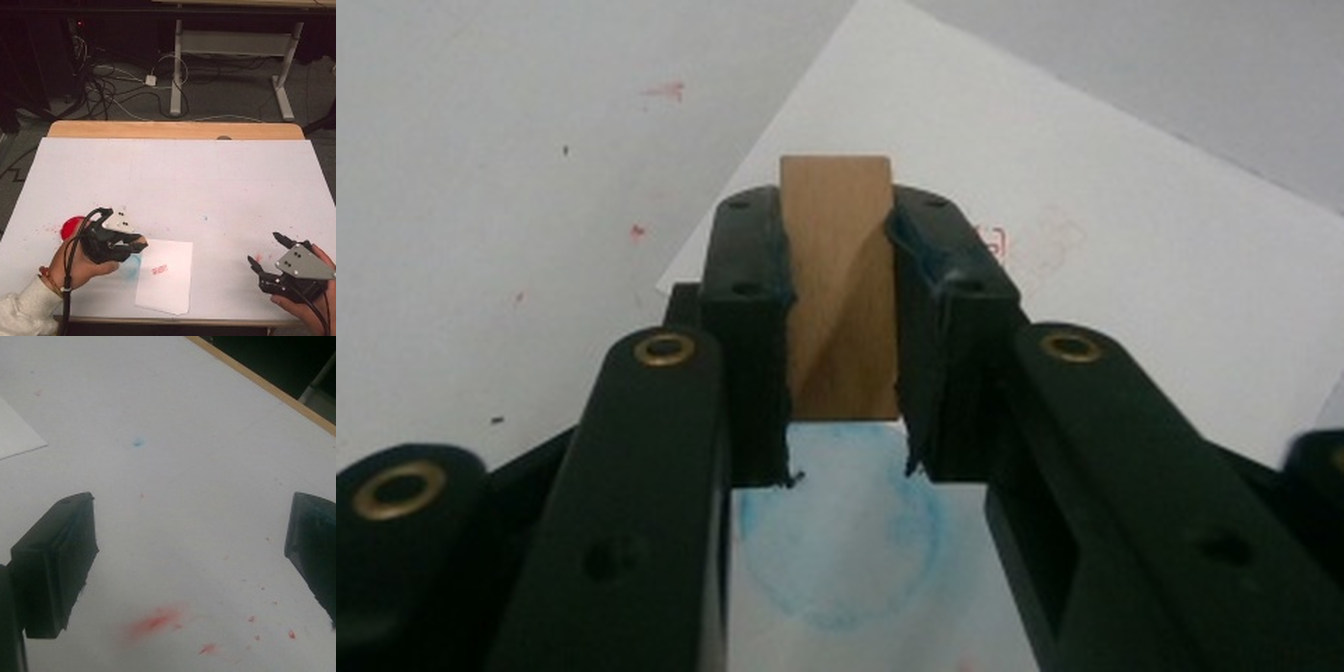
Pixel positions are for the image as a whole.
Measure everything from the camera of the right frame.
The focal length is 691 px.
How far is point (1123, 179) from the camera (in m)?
0.185
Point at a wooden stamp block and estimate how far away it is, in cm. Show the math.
Pixel: (837, 283)
Edges: (836, 155), (843, 414)
Size in pixels = sqrt((843 - 836)**2 + (414 - 155)**2) = 259 px
Physical size ~ 3.9 cm
Distance from the camera = focal length * physical size / size in pixels = 691 * 3.9 / 259 = 10.4 cm
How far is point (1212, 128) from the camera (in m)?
0.189
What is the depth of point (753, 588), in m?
0.153
